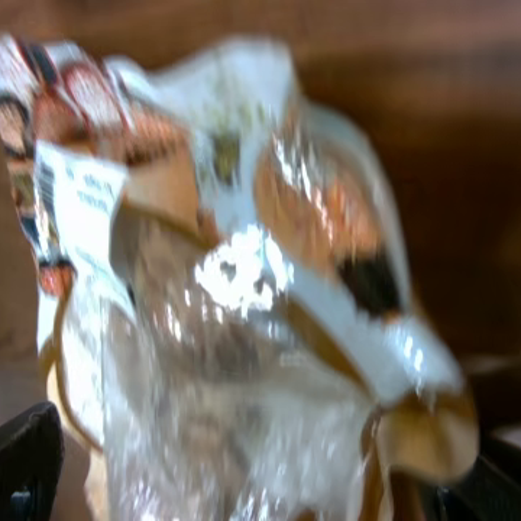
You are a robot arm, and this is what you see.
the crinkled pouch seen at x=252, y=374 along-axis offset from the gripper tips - 0.8 centimeters
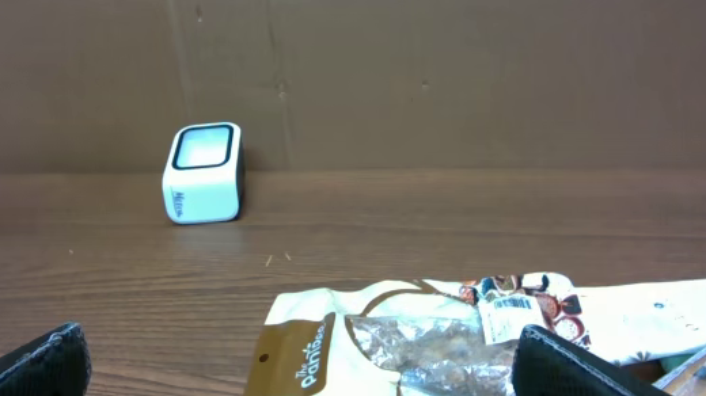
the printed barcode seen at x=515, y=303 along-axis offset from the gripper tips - 17.3 centimeters
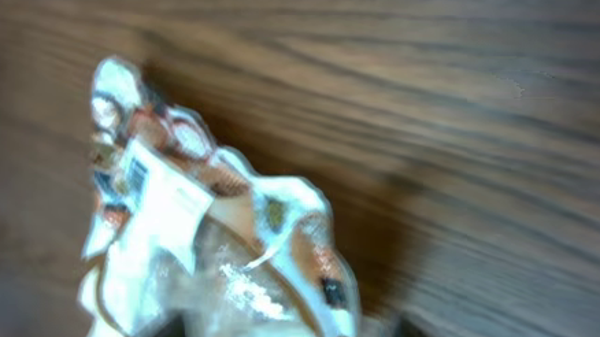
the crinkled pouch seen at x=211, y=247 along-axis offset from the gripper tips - 6.4 centimeters
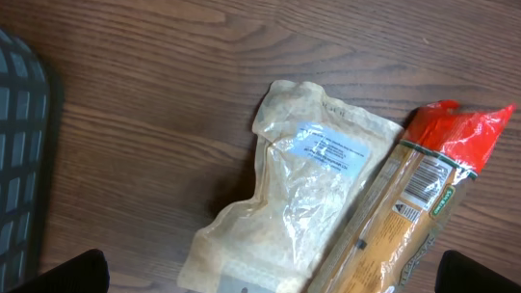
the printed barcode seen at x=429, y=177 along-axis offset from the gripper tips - 16.5 centimeters
